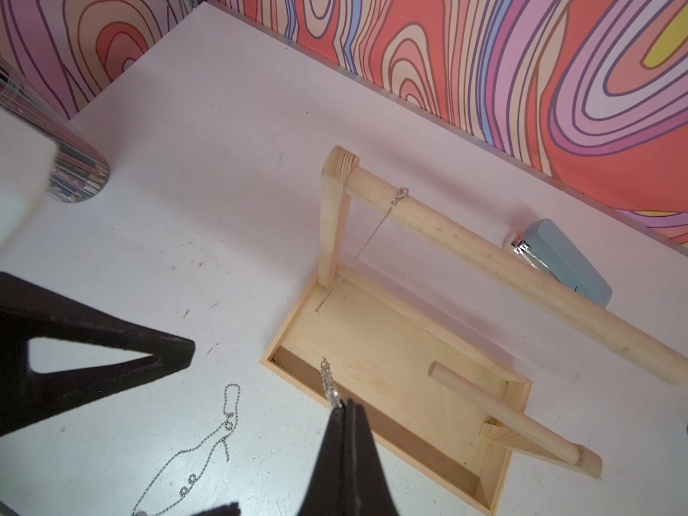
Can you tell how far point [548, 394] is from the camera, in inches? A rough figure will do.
15 inches
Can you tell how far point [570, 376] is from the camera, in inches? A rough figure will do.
16 inches
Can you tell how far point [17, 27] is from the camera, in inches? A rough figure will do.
16 inches
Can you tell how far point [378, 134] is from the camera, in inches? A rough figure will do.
20 inches
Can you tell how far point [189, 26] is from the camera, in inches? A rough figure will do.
21 inches
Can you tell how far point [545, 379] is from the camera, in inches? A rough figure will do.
16 inches
